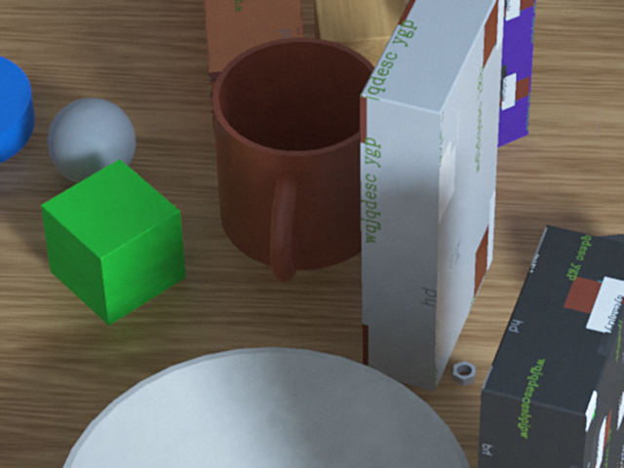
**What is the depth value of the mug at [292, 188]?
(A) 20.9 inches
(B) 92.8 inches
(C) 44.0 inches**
C

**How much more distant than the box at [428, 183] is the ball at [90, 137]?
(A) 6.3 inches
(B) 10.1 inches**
A

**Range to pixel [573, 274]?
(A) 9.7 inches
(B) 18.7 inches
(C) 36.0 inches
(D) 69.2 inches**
C

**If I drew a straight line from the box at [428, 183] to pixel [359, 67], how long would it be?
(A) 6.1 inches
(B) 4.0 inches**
A

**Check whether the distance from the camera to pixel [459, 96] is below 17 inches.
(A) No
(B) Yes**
A

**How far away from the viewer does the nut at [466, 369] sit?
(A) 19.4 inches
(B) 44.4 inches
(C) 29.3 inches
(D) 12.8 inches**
B

